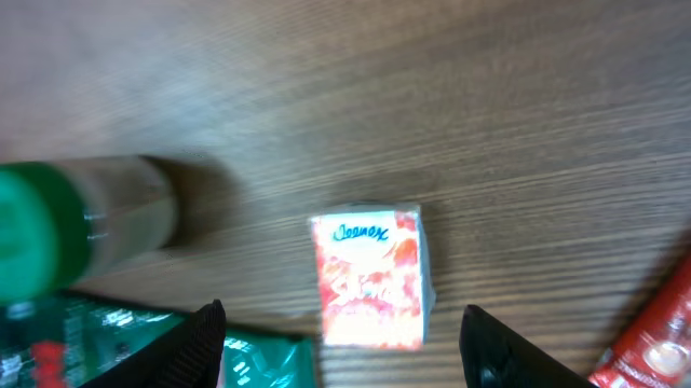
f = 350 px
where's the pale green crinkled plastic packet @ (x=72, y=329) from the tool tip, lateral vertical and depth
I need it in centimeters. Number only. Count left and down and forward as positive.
[+20.7, +13.5, +12.5]
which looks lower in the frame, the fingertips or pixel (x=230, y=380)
pixel (x=230, y=380)
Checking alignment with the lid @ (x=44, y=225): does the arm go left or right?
left
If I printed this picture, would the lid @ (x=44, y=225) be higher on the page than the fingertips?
yes
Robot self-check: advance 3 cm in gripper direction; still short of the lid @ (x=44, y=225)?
yes
